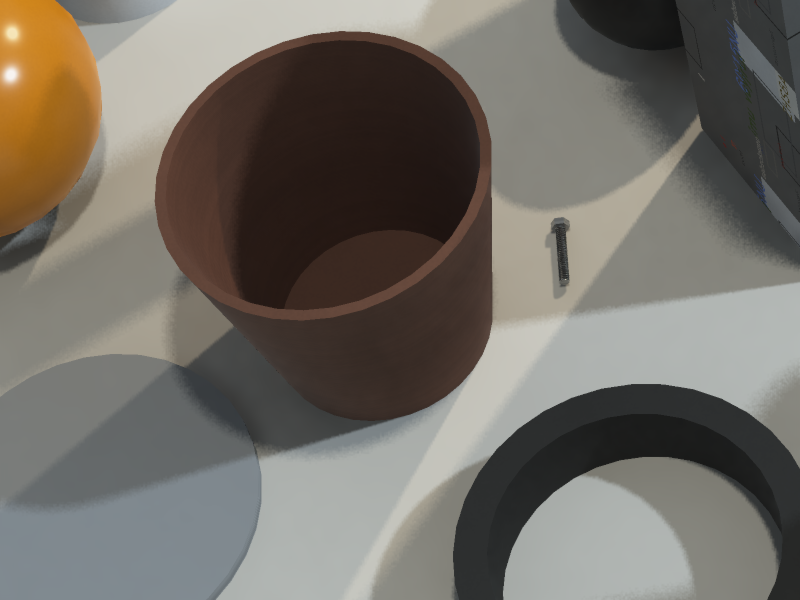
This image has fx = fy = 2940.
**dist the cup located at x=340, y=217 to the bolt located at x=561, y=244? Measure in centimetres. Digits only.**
6.3

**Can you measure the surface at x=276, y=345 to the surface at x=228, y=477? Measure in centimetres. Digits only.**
5.8

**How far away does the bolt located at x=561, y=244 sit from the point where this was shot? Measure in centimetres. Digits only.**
82.8

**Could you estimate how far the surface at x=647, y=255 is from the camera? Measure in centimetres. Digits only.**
82.5

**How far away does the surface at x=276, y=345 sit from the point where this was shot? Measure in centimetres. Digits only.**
76.8

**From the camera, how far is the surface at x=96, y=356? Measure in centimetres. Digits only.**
84.0

